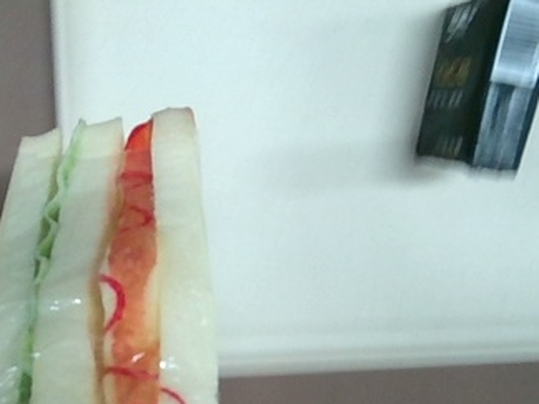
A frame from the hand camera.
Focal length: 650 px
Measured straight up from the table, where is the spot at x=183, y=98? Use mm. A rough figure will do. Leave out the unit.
0
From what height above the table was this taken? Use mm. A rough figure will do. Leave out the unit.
312
